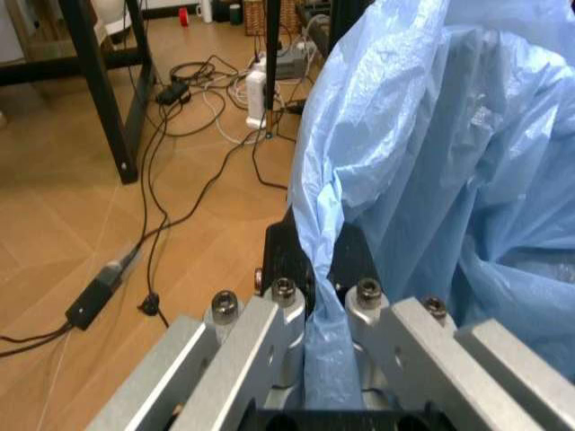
Of the two, pixel (127, 250) and pixel (87, 131), which one is farther back? Answer in a sentence.

Pixel (87, 131), it's more distant.

Is it the case that pixel (235, 95) is closer to the camera than pixel (436, 195)? Yes or no?

no

Given pixel (526, 91) and pixel (346, 106), return the one closer to the camera. Answer in a sentence.

The nearer one is pixel (346, 106).

How far from the camera would you say pixel (543, 166) is? Tell me briefly.

Maybe 5.5 inches.

Pixel (543, 166) and pixel (87, 131): distance? Tell me briefly.

Around 60.7 inches.

Estimate the real-world distance between pixel (127, 250) and pixel (235, 95). Tell me briefly.

Roughly 32.0 inches.

